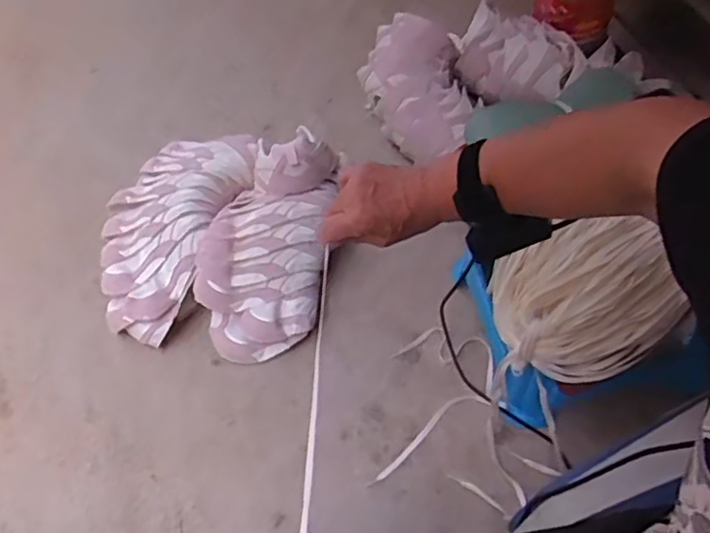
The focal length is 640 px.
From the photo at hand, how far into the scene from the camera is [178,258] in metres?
1.044

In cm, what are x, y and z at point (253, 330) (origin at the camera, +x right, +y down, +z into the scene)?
(-15.9, 10.0, 100.2)

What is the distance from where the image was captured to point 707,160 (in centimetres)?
36.5

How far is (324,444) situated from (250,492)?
123 millimetres

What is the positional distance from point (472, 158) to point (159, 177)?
0.765 meters

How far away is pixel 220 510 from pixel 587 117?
0.719 meters

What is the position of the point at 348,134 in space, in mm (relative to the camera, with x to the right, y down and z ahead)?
(-13, -281, 1355)

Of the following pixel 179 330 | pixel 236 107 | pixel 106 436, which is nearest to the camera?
pixel 106 436

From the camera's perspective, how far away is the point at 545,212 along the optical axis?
47.6 cm

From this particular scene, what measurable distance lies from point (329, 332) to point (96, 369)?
15.10 inches

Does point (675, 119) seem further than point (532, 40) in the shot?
No

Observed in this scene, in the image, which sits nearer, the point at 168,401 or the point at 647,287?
the point at 647,287

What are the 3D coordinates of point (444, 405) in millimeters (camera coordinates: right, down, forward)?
(133, 206, 948)

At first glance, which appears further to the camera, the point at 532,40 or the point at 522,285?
the point at 532,40

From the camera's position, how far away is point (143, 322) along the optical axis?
3.393 feet

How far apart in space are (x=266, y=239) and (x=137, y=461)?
38.5 centimetres

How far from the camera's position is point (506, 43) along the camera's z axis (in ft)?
4.056

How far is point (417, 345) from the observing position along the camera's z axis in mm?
1017

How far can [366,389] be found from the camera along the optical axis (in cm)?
98.2

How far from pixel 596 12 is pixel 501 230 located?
39.69 inches

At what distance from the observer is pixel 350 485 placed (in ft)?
2.935

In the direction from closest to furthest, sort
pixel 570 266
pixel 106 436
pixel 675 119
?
pixel 675 119 → pixel 570 266 → pixel 106 436

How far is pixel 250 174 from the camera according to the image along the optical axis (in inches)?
45.09
